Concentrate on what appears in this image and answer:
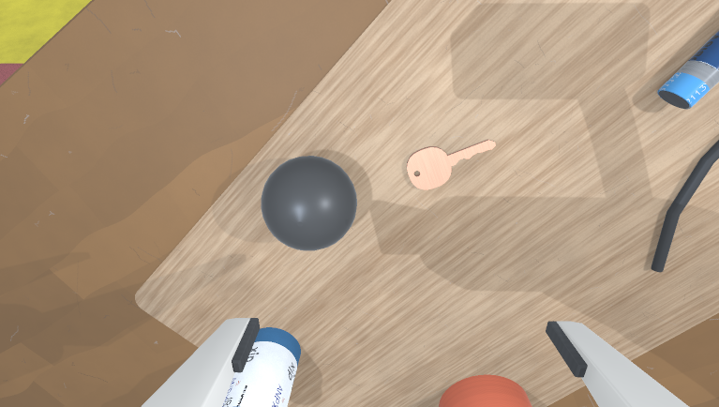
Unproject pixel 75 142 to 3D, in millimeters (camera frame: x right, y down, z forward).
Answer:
(-191, -41, 227)

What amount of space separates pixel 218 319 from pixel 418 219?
18.3cm

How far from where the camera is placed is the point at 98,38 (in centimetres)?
20.1

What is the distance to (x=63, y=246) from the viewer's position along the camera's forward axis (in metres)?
0.260

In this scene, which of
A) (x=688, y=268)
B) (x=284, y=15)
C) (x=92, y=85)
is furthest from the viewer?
(x=688, y=268)

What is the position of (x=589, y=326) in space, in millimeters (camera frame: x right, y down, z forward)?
(178, 96, 264)

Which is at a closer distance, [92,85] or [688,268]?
[92,85]

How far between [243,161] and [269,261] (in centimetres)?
7.7

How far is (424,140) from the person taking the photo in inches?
8.41

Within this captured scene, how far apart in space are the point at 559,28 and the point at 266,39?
0.543ft

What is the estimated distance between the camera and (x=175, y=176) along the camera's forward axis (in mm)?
233

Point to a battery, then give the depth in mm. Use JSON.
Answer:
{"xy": [713, 59], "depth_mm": 174}

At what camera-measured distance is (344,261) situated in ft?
0.824

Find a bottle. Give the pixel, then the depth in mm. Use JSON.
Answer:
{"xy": [263, 381], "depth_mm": 235}

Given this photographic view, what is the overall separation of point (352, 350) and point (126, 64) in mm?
261

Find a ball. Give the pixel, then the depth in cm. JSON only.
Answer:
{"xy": [308, 203], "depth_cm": 17.5}

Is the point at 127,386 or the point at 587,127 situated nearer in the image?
the point at 587,127

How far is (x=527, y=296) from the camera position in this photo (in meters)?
0.256

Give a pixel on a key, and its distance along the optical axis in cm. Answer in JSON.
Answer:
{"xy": [439, 163], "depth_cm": 21.6}

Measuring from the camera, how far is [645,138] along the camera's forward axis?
20.7 centimetres

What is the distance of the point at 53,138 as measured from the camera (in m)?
0.226
